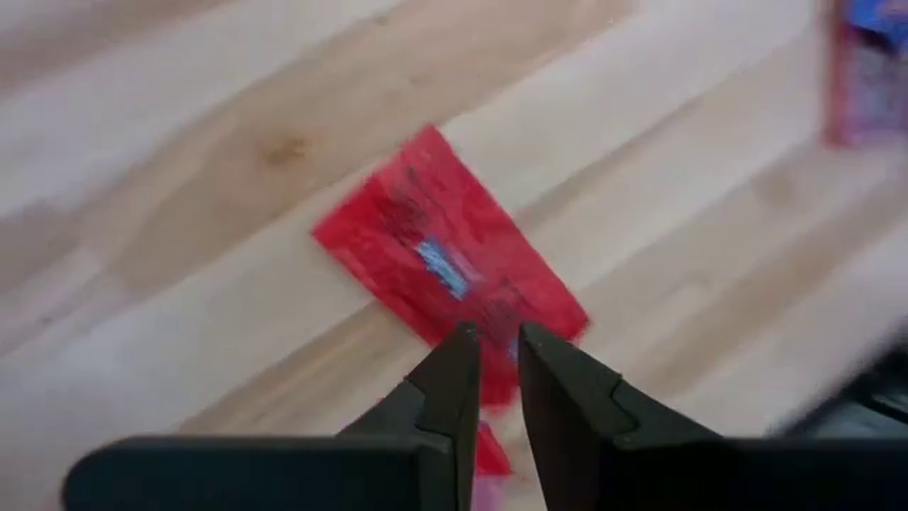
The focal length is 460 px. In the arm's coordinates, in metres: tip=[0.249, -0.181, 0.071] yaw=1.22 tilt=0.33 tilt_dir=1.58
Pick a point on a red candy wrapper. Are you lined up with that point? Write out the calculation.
Red candy wrapper: pixel (447, 270)
Going straight down, the gripper lands at: (423, 265)
Error right in the image ≈ 0.010 m
Error up in the image ≈ -0.003 m
Image right, in the arm's axes = (cos(yaw), sin(yaw)) = (cos(1.22), sin(1.22)) = (0.344, 0.939)
Image up, in the arm's axes = (-sin(yaw), cos(yaw)) = (-0.939, 0.344)
Move = error right × image right + error up × image up = 0.010 × (0.344, 0.939) + (-0.003) × (-0.939, 0.344) = (0.006, 0.008) m
Target = tip + move = (0.249, -0.181) + (0.006, 0.008) = (0.255, -0.173) m
Distance to move = √(0.006² + 0.008²) = 0.010 m
Lined up (within 0.02 m)? 0.010 < 0.02, so yes
